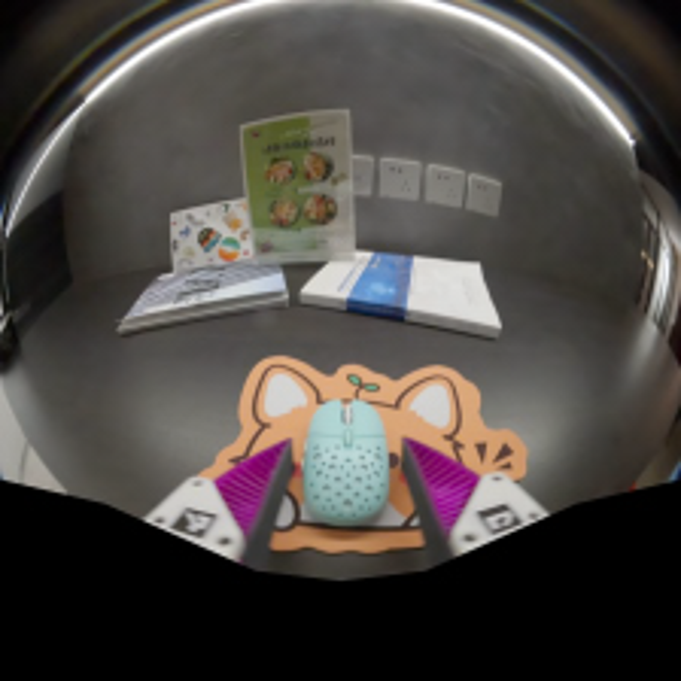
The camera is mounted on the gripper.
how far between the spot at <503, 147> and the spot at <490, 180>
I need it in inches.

4.2 in

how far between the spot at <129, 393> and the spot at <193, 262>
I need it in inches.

15.2 in

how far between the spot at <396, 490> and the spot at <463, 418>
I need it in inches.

3.9 in

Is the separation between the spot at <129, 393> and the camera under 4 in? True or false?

false

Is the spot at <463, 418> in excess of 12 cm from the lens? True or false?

true

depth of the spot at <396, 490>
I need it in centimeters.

16.8 cm

